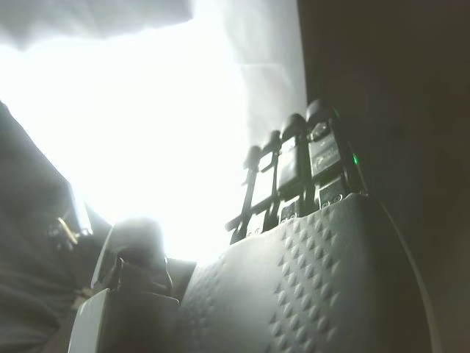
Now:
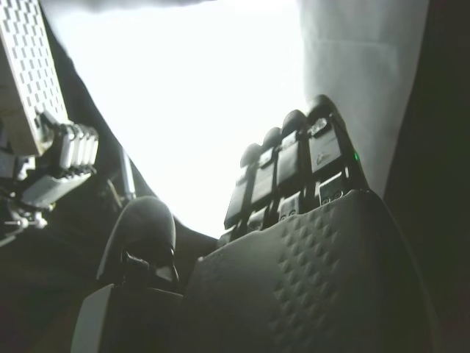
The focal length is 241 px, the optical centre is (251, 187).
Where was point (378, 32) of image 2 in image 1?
[269, 55]
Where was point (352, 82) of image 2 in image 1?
[262, 96]
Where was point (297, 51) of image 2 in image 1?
[213, 76]
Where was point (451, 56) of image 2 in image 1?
[327, 67]
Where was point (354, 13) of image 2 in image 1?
[248, 42]
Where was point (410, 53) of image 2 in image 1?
[297, 68]
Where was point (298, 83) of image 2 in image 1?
[221, 102]
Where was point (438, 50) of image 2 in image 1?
[316, 63]
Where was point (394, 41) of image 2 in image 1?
[283, 60]
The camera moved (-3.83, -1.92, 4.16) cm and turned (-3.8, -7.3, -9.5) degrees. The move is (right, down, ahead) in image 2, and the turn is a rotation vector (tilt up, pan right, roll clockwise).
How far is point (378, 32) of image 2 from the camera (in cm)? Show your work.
In image 1: (269, 55)
Lens distortion: small
Corrected for the turn = (269, 55) rotated by (3.8, 7.3, 9.5) degrees = (326, 38)
Disparity in x = 326 - 378 = -52 px
Pixels from centre = 326 - 251 = 75 px
Depth = (focal length * move right - pixels from centre * move ahead) / disparity = (241 * (-3.83) - 75 * 4.16) / (-52) = (-923.03 - 312) / (-52) = -1235.03 / (-52) = 23.8 cm
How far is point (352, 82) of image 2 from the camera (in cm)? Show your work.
In image 1: (262, 96)
Lens distortion: small
Corrected for the turn = (262, 96) rotated by (3.8, 7.3, 9.5) degrees = (311, 81)
Disparity in x = 311 - 352 = -41 px
Pixels from centre = 311 - 251 = 60 px
Depth = (focal length * move right - pixels from centre * move ahead) / disparity = (241 * (-3.83) - 60 * 4.16) / (-41) = (-923.03 - 249.6) / (-41) = -1172.63 / (-41) = 28.6 cm
